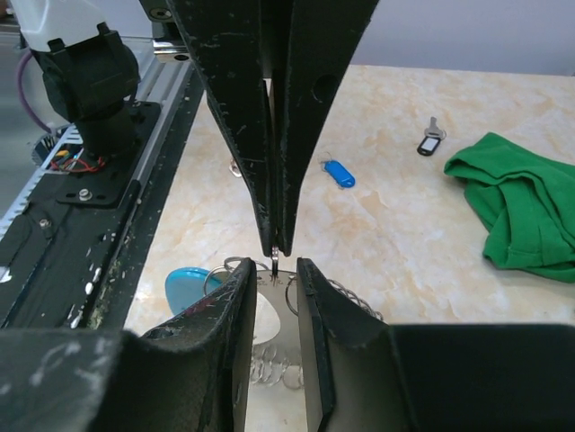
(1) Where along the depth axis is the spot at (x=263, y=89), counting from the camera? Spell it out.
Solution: Ten centimetres.
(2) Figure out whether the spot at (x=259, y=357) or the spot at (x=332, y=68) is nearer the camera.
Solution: The spot at (x=332, y=68).
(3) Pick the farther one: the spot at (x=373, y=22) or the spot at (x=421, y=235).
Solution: The spot at (x=373, y=22).
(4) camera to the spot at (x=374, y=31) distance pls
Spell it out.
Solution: Sixty-three centimetres.
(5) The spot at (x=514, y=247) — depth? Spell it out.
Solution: Thirty-four centimetres.
